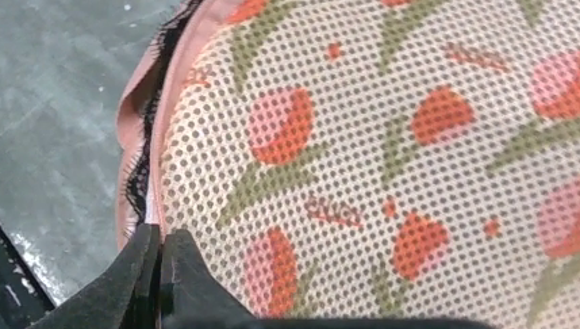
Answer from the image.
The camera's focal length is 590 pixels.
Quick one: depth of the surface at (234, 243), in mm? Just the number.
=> 175
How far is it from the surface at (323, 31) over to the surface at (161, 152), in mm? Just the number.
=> 70
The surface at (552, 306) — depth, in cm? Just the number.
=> 21.3
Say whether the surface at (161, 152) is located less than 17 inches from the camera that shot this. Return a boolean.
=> True
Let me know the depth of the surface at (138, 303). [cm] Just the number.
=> 9.2
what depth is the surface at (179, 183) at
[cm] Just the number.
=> 16.8
